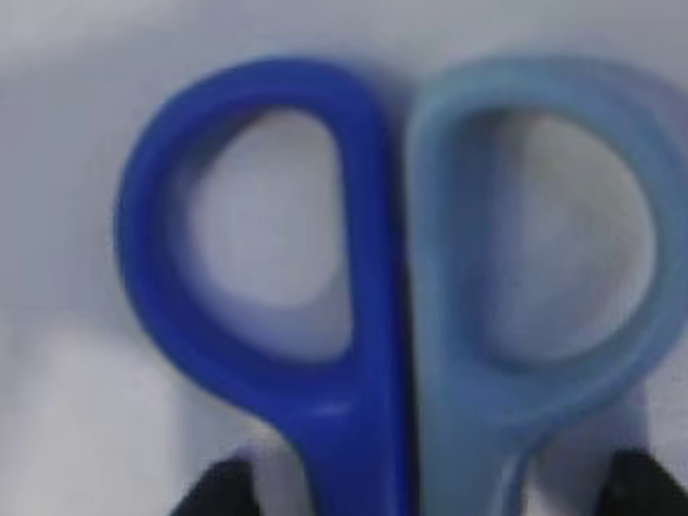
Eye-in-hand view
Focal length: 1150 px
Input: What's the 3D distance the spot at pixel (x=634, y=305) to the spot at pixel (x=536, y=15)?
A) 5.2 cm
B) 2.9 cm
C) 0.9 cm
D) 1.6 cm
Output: B
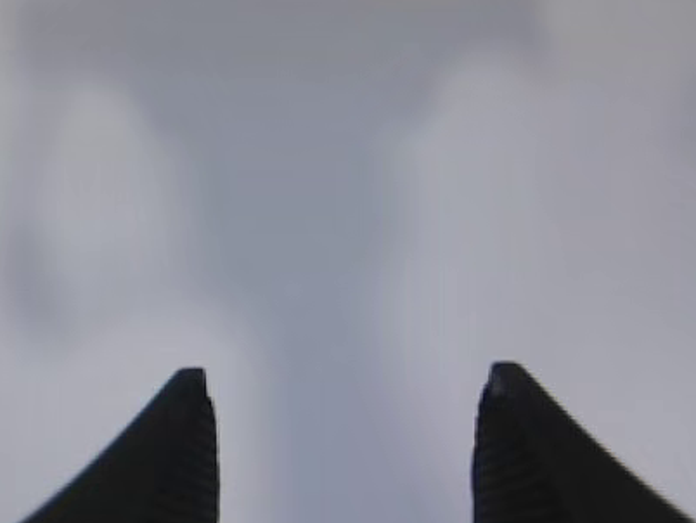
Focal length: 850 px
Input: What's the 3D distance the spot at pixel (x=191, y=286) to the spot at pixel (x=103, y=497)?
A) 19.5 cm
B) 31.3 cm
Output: A
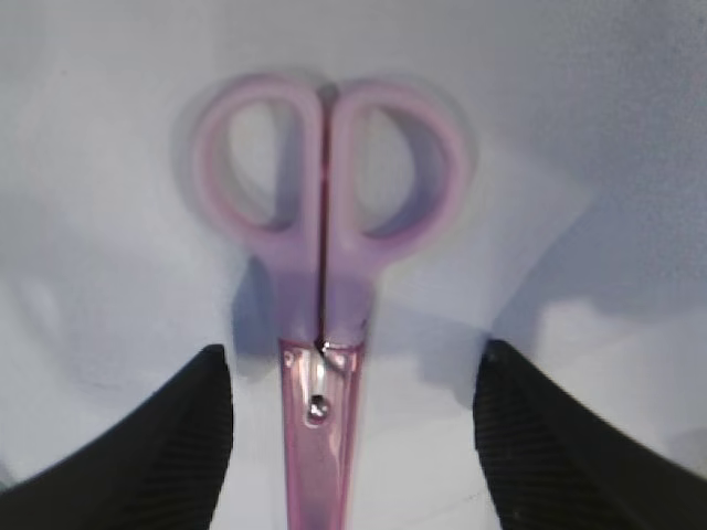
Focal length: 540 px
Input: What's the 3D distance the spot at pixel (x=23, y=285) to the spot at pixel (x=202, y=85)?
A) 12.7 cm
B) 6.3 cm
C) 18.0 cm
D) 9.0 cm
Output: B
